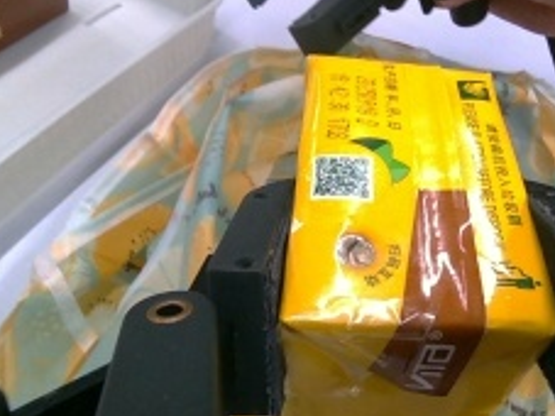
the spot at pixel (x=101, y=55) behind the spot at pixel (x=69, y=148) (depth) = 0.066 meters
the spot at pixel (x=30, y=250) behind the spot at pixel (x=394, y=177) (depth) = 0.166 meters
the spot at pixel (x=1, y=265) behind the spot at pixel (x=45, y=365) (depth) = 0.055 meters
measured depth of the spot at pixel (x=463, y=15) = 0.305 meters
